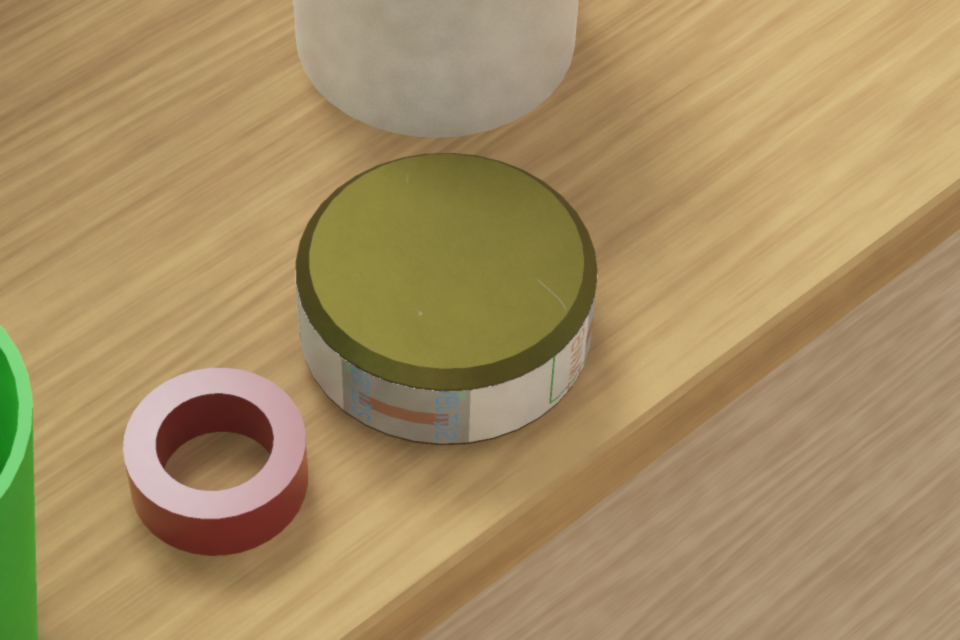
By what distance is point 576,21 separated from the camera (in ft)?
2.31

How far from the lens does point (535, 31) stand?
667mm

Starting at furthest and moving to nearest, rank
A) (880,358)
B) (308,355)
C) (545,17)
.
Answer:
(880,358), (545,17), (308,355)

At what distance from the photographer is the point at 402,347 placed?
59.5cm

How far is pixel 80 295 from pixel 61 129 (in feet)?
0.22

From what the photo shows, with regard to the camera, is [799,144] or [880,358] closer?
[799,144]

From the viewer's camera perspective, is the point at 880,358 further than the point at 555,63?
Yes

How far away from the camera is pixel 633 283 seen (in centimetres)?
65.5

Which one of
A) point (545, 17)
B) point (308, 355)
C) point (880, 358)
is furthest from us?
point (880, 358)

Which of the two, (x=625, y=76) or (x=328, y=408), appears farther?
(x=625, y=76)

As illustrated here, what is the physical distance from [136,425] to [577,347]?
0.12m

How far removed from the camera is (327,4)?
661 mm

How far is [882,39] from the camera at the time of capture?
2.359 ft

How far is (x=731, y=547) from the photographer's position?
1.45 meters

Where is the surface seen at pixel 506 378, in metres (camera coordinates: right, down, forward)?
(0.007, 0.016, 0.594)

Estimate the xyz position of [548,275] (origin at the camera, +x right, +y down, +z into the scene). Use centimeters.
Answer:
(1.9, -1.2, 61.1)

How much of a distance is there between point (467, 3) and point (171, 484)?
168 millimetres

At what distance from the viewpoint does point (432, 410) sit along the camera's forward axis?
600 mm

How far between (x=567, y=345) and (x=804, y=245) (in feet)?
0.33

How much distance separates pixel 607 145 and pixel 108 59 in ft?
0.53

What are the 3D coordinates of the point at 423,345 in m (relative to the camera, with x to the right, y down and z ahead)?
(-0.015, 0.007, 0.596)

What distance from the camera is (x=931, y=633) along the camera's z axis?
141.8cm

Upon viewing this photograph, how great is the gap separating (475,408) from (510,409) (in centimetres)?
1.1
